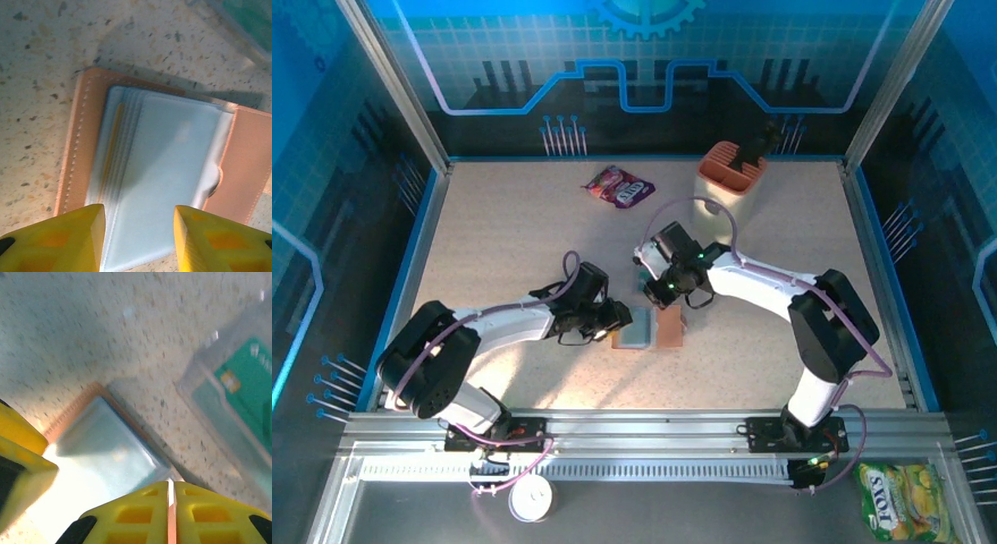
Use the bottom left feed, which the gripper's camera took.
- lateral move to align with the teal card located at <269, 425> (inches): 2 to the right
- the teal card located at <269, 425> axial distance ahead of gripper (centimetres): 4
